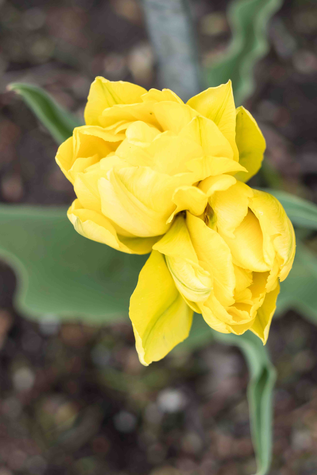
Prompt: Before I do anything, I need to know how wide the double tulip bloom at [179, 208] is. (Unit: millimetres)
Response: 63 mm

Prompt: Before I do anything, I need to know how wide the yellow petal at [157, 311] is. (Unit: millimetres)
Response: 22 mm

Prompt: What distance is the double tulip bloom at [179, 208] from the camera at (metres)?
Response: 0.201 m

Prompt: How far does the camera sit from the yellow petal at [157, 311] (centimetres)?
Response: 20.3 cm

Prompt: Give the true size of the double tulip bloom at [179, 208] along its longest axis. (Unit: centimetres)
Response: 10.1 cm

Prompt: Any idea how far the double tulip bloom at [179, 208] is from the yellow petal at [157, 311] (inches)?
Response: 1.4 in

